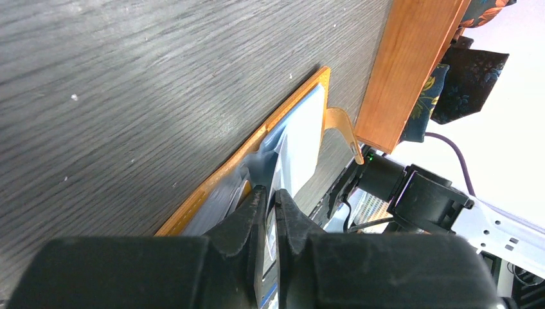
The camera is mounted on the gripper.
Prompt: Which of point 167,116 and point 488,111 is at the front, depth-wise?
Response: point 167,116

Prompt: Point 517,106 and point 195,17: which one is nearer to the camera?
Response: point 195,17

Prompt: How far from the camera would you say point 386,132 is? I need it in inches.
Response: 11.8

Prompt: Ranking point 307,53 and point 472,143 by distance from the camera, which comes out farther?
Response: point 472,143

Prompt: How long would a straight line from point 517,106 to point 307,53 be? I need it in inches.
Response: 23.9

